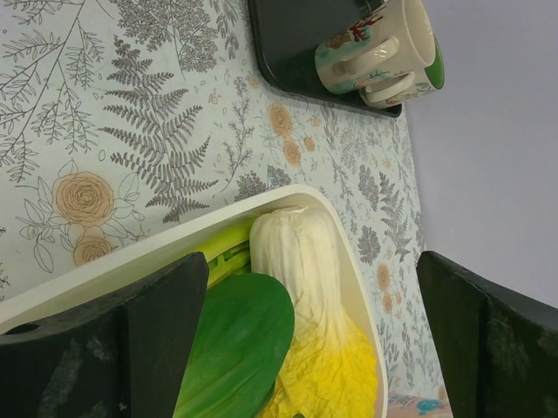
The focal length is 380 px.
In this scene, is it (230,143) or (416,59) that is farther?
(416,59)

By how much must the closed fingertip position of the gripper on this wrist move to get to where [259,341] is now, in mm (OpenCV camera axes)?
(-26, 70, 108)

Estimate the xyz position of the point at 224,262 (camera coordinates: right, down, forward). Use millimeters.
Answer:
(-46, 46, 331)

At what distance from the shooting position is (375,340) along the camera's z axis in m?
0.385

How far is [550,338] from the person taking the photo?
0.205 feet

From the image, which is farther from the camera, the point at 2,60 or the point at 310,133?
the point at 310,133

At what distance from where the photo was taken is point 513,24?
58.6cm

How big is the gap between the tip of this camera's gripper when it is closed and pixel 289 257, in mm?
163

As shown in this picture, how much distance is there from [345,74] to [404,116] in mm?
275

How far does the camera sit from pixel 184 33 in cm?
36.9

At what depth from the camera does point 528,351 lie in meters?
0.068

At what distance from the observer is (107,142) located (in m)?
0.302

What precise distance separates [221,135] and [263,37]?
5.75 inches

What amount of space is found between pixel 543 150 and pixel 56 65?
64.3cm

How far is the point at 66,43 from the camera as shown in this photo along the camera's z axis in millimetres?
292

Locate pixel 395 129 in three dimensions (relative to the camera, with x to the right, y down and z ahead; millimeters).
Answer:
(213, -146, 673)

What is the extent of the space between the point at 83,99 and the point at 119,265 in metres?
0.150

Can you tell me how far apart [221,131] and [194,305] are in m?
0.271

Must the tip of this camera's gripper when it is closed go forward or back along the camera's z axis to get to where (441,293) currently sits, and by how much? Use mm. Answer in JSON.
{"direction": "back", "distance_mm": 31}

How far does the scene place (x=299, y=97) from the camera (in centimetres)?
48.3

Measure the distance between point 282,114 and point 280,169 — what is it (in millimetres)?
69

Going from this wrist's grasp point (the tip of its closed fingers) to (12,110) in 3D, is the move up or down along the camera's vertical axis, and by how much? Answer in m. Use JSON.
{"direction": "up", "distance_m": 0.085}

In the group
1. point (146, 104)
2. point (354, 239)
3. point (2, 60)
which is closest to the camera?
point (2, 60)

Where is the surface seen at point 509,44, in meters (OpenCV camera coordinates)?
(0.382, -0.273, 0.591)

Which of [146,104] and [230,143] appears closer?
[146,104]

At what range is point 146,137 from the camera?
32.5cm

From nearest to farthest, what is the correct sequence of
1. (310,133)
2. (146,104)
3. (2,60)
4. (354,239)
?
(2,60), (146,104), (310,133), (354,239)
